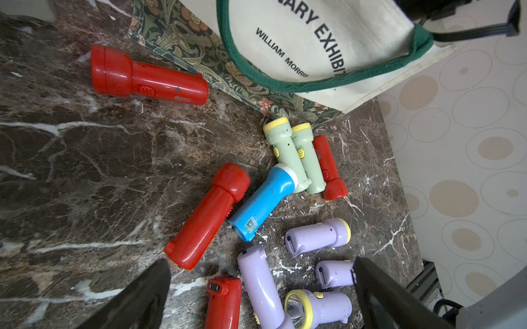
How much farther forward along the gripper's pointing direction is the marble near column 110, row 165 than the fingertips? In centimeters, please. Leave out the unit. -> 12
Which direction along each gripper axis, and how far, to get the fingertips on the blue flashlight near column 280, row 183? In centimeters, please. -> 3 to the right, 6 down, 17 forward
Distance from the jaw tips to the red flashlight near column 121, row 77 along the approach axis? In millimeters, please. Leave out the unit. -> 148
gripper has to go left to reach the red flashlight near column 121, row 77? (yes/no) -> Yes.
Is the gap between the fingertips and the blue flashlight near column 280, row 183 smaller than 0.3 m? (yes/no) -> Yes.
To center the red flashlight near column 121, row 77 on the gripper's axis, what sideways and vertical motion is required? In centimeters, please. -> 15 to the left, 8 up
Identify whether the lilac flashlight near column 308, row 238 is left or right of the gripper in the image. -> right
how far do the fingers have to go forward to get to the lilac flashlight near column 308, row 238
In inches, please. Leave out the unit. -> 6
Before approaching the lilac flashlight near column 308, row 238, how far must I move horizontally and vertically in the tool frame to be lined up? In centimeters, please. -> 7 to the right, 13 down
